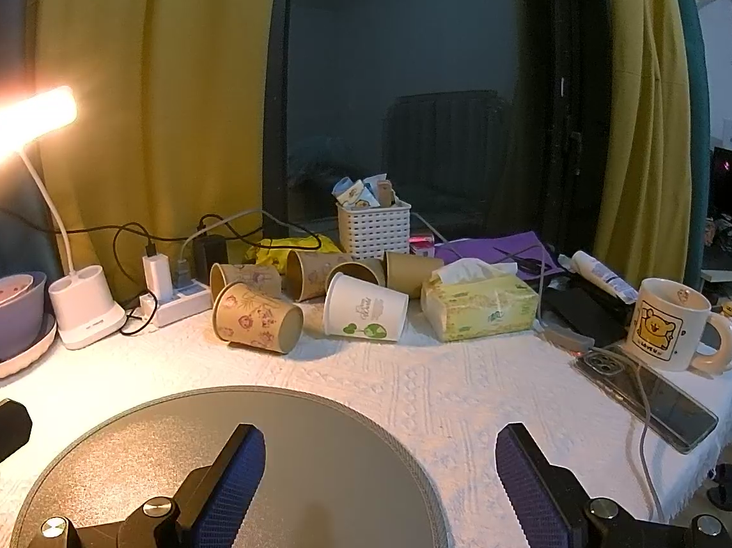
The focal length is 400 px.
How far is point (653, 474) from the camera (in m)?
0.246
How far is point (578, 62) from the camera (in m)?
0.823
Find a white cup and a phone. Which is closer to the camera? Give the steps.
White cup: pixel (365, 308), depth ≈ 41.6 cm
Phone: pixel (651, 395), depth ≈ 32.1 cm
Depths: 32.1 < 41.6
Closer: phone
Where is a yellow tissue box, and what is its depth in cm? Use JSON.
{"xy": [479, 303], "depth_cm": 43.0}
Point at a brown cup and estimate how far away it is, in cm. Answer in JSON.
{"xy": [256, 319], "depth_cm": 39.4}
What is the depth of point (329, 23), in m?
0.587
